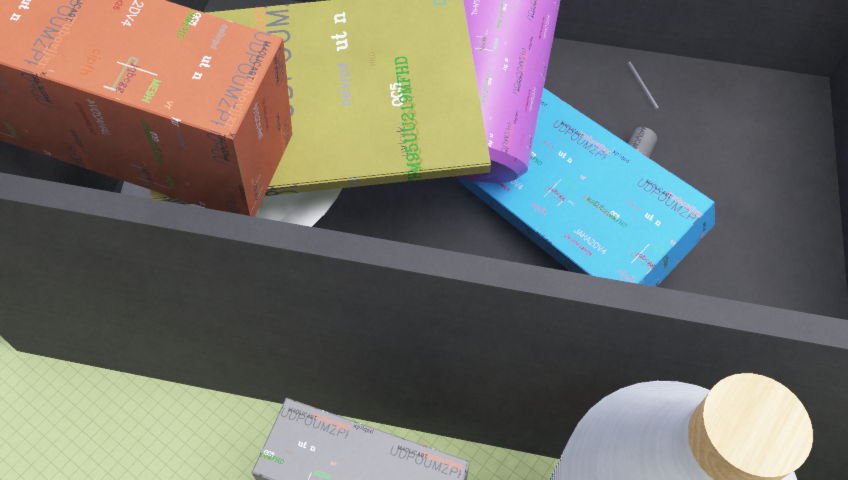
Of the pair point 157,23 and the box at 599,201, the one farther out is the box at 599,201.
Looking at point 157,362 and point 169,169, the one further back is point 157,362.
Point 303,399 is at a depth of 53.4 cm.
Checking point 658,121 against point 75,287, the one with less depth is point 75,287.
